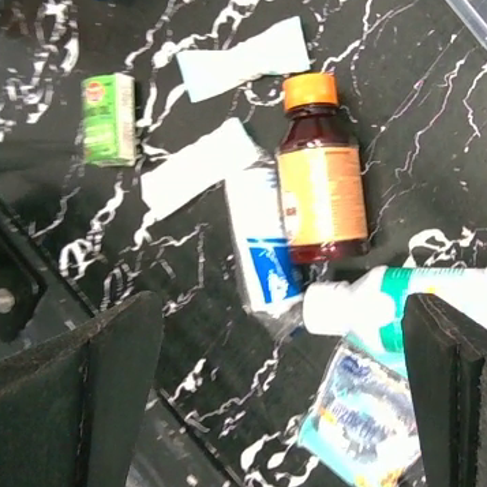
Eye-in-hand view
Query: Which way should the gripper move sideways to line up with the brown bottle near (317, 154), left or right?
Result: right
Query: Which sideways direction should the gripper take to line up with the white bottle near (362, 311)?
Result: right
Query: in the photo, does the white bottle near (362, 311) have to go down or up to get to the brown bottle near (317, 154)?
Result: up
